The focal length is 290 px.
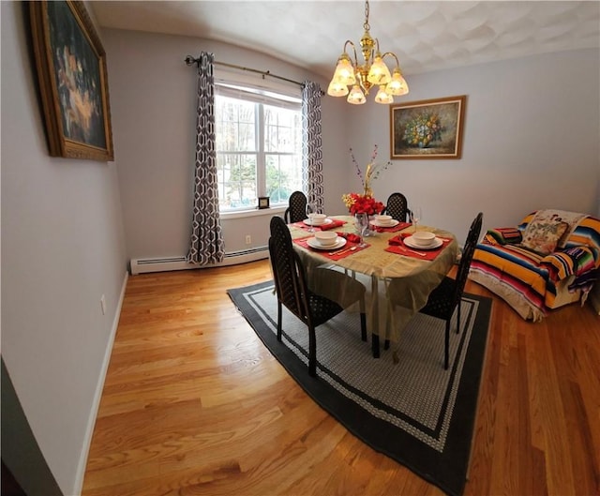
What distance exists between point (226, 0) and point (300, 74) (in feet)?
5.85

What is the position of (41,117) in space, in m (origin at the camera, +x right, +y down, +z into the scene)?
(-1.10, -0.55, 1.21)

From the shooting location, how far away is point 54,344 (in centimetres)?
115

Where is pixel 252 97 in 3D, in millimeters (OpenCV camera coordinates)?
(-606, -1933, 3650)

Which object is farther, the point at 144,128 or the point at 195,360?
the point at 144,128

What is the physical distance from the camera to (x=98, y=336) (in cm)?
181

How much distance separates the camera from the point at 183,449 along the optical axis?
138cm

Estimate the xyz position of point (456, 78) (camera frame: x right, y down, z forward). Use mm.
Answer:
(2042, -2220, 3729)

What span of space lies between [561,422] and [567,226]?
7.20 feet

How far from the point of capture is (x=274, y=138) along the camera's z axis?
4066 mm

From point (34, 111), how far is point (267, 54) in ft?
10.4

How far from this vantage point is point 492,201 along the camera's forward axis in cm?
373

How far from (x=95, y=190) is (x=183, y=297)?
1.27m

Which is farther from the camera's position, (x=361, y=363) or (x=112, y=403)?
(x=361, y=363)

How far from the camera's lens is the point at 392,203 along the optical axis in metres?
3.33

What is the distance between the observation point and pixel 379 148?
4.61 metres

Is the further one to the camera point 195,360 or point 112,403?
point 195,360

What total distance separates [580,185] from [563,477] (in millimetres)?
3205

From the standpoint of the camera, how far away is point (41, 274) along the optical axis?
43.0 inches

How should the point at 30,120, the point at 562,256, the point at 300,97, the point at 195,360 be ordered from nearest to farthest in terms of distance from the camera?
the point at 30,120
the point at 195,360
the point at 562,256
the point at 300,97

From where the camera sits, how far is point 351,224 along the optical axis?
2.71 metres

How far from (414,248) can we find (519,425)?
3.62 ft

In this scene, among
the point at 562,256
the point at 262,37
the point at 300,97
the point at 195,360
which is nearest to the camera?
the point at 195,360
